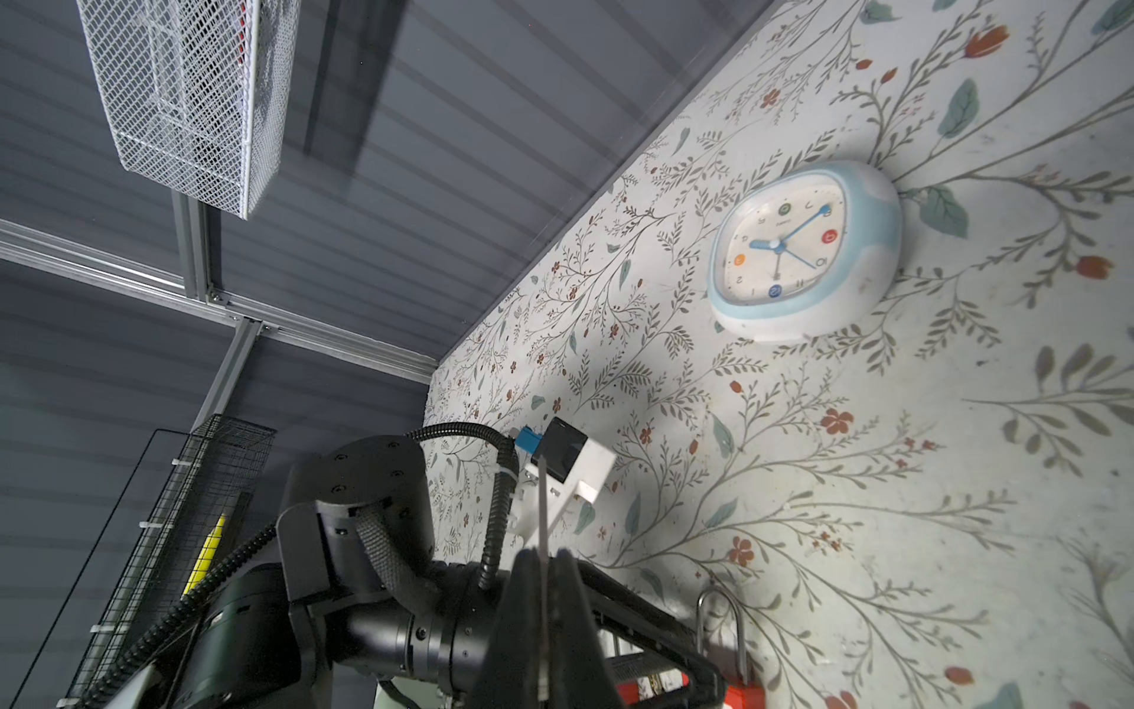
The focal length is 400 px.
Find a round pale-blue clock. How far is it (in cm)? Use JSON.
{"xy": [809, 237], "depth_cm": 23.1}
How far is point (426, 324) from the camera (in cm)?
85.3
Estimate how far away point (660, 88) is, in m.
0.445
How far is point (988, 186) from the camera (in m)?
0.192
